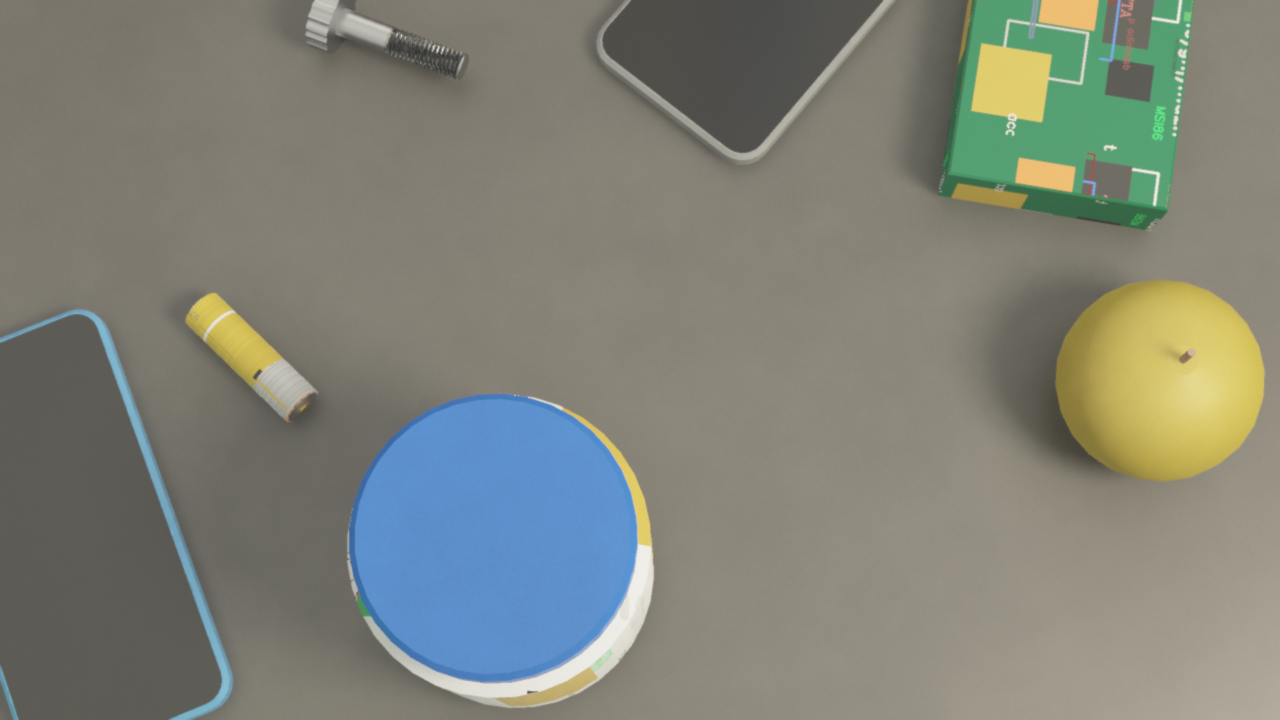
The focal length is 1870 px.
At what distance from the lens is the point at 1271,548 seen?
61.9 centimetres

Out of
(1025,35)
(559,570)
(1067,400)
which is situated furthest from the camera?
(1025,35)

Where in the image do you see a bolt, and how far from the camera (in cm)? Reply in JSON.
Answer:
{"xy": [377, 36], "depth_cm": 64.7}

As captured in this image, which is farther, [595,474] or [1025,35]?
[1025,35]

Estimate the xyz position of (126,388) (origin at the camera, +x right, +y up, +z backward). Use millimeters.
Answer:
(-173, -10, -631)

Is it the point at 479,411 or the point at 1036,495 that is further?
the point at 1036,495

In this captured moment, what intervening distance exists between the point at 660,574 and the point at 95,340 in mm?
207

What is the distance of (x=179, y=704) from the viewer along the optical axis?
606 mm

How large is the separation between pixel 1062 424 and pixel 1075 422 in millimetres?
35

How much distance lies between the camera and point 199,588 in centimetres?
61.7

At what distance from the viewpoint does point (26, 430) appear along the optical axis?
2.057 ft

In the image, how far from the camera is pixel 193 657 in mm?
609

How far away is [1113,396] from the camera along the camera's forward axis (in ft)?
1.90

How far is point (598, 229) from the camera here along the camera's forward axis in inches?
25.50

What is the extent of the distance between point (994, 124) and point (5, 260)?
0.34m

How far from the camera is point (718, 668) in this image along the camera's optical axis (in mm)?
613

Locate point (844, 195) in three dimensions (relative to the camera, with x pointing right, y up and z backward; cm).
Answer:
(7.1, 5.7, -64.9)

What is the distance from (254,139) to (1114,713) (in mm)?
351
